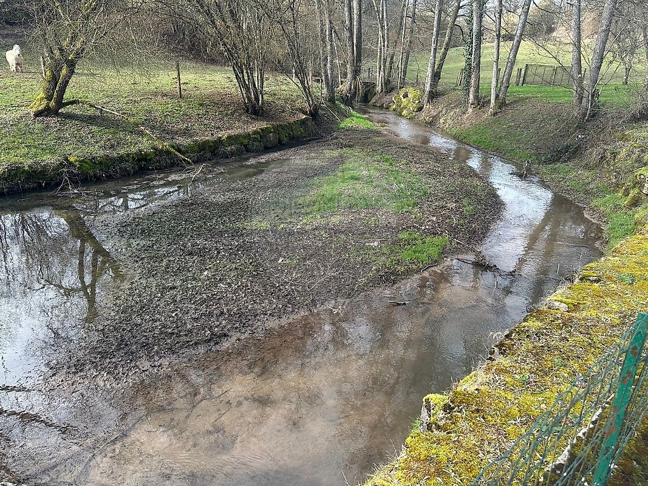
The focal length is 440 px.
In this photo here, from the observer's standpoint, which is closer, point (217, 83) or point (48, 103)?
point (48, 103)

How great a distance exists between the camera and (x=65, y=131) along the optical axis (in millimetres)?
13938

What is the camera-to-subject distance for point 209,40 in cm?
1730

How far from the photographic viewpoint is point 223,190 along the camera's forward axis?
42.0 feet

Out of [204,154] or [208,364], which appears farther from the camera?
[204,154]

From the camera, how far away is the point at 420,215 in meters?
10.8

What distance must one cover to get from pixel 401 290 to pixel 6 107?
14.9m

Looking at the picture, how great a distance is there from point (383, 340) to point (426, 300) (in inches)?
56.6

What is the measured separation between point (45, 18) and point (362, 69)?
101 feet

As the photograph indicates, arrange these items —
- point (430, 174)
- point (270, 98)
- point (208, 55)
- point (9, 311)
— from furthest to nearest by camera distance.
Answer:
point (208, 55)
point (270, 98)
point (430, 174)
point (9, 311)

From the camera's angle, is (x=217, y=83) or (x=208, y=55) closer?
(x=217, y=83)

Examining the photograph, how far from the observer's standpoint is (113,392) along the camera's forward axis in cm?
546

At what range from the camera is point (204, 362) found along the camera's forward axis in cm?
598

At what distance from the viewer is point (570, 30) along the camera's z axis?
19.0 metres

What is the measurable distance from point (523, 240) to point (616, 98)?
14.3m

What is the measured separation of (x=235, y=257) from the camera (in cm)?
871

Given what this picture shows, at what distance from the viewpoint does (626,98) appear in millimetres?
18891

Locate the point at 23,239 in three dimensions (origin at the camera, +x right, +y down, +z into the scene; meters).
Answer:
(-6.52, -0.09, 9.48)

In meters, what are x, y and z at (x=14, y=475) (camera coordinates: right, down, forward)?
(-3.13, 2.36, 4.43)

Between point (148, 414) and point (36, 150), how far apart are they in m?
10.8

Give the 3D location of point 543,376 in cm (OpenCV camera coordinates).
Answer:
(210, 129, 420)

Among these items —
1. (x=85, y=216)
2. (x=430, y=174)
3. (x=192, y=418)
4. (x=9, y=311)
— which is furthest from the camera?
(x=430, y=174)

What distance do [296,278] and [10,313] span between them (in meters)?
4.68
